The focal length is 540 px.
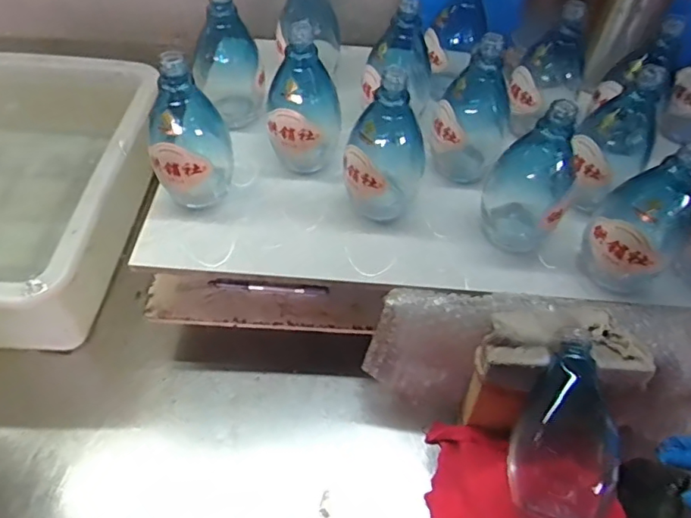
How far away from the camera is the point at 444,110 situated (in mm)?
520

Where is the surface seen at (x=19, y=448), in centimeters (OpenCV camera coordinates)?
(-30.3, 17.6, 49.5)

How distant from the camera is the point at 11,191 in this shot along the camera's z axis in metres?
0.654

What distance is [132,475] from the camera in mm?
481

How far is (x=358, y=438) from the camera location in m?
0.517

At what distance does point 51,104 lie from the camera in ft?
2.278

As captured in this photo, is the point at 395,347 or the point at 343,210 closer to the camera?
the point at 395,347

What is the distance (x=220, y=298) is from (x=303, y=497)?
204mm

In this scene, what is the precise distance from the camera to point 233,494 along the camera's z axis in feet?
1.545

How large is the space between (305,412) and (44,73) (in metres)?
0.542

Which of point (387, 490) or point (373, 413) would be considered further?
point (373, 413)

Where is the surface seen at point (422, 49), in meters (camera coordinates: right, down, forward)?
(0.080, -0.217, 0.554)

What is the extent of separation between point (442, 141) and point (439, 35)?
15.4 centimetres

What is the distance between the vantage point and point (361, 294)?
1.782ft

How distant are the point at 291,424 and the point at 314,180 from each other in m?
0.246

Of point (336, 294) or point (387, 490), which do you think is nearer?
point (387, 490)

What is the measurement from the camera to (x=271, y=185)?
0.569 metres

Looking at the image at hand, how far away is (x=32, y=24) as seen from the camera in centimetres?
72.4

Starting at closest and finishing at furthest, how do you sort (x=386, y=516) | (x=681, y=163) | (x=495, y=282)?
(x=681, y=163) → (x=386, y=516) → (x=495, y=282)

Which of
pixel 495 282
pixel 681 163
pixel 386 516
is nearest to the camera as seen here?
pixel 681 163

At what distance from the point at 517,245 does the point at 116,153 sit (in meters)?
0.420

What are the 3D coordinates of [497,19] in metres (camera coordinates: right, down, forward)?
(0.189, -0.298, 0.666)

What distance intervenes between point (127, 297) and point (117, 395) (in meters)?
0.115
